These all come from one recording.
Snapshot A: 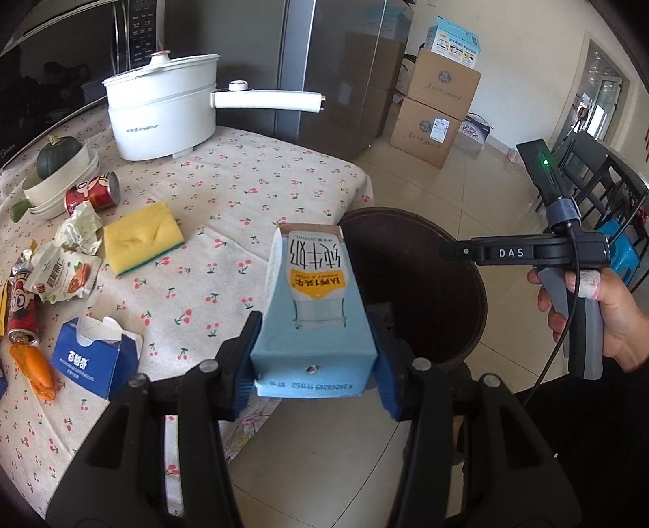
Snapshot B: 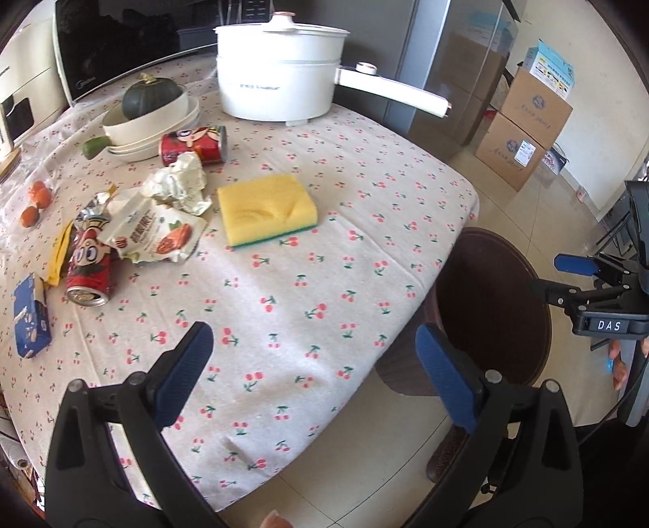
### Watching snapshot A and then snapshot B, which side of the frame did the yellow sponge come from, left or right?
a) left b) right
a

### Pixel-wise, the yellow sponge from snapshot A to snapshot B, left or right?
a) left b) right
b

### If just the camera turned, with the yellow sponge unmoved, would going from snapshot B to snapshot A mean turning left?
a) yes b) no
b

